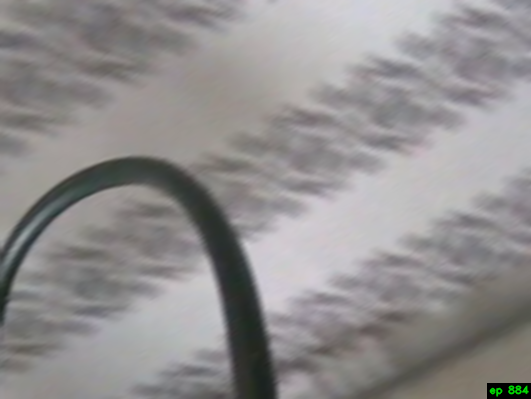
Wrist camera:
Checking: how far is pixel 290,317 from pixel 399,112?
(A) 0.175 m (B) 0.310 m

(A)

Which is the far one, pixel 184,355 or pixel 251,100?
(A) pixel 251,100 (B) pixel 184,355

(B)

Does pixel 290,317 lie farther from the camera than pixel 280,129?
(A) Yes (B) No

(A)

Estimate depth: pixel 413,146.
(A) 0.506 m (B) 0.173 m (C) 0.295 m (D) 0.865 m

(A)

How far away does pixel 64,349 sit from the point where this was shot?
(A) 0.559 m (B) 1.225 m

(A)

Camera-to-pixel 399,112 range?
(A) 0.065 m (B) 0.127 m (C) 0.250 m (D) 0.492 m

(D)

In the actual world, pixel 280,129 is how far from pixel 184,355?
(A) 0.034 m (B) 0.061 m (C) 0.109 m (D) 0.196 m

(D)

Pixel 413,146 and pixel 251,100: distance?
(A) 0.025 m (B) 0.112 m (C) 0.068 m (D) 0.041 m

(B)

